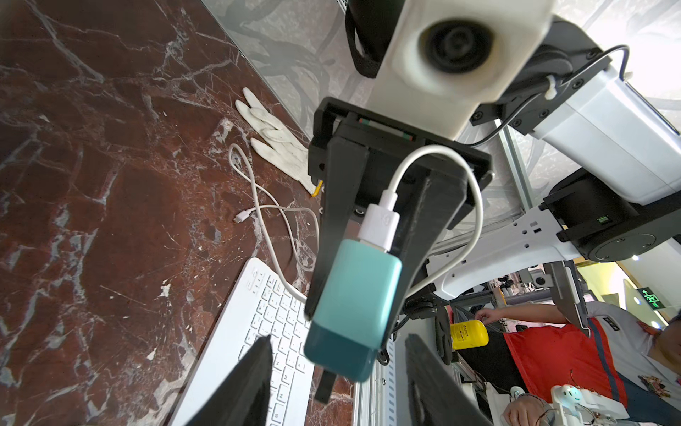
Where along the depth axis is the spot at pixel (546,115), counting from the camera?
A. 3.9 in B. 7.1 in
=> B
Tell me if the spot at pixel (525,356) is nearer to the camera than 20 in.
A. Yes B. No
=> B
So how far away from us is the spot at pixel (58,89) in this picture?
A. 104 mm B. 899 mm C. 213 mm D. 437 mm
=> C
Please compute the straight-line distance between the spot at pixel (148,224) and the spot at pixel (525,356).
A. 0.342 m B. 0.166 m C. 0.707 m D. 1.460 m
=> D
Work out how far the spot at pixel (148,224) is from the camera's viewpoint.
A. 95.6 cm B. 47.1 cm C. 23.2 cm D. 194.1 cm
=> C
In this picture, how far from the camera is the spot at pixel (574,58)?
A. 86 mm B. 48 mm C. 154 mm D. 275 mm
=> C
